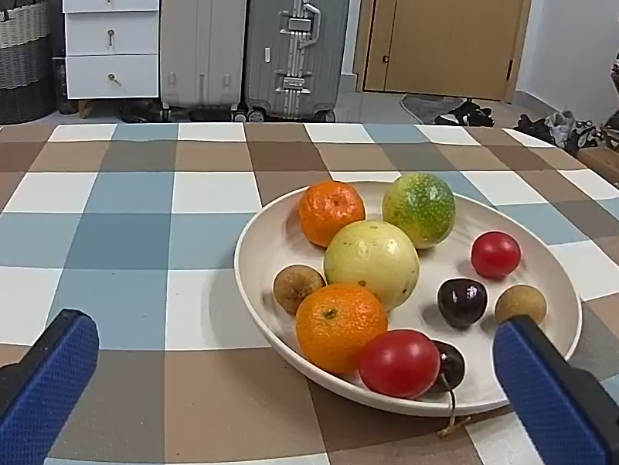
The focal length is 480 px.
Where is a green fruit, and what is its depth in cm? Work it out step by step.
Position in the image: (418, 199)
Opposite edges: (393, 183), (450, 233)
Apparent size = √((450 − 393)² + (233 − 183)²) = 76 px
Real size ≈ 6.0 cm
Depth = focal length × real size ÷ apparent size = 480 × 6.0 ÷ 76 = 37.9 cm
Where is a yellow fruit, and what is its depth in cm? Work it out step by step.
Position in the image: (372, 263)
Opposite edges: (332, 239), (417, 282)
Apparent size = √((417 − 332)² + (282 − 239)²) = 95 px
Real size ≈ 6.0 cm
Depth = focal length × real size ÷ apparent size = 480 × 6.0 ÷ 95 = 30.3 cm
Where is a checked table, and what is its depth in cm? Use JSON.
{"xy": [76, 234], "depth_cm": 36.1}
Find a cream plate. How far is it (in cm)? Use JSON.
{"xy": [559, 292], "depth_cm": 30.6}
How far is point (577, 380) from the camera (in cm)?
7.5
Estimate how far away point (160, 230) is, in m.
0.380
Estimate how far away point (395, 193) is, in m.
0.366
